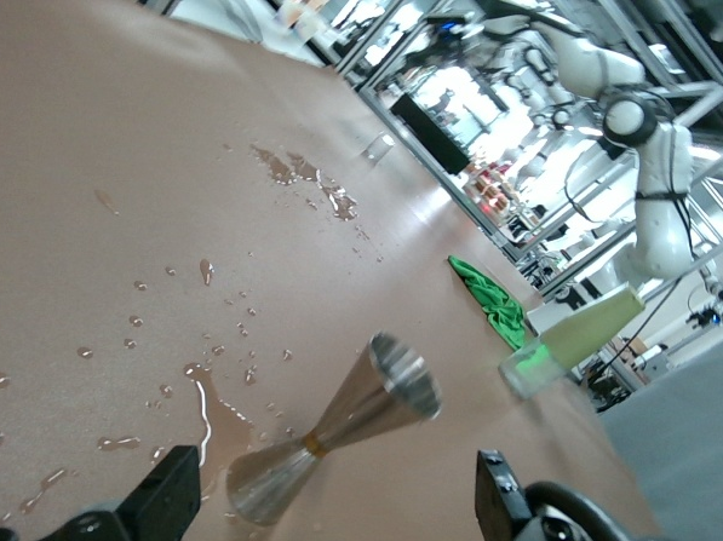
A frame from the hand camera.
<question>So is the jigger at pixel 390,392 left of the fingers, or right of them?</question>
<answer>right</answer>
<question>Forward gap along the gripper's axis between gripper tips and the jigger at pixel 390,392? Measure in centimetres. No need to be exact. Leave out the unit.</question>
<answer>4</answer>
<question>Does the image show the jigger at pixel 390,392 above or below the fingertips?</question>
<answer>above</answer>
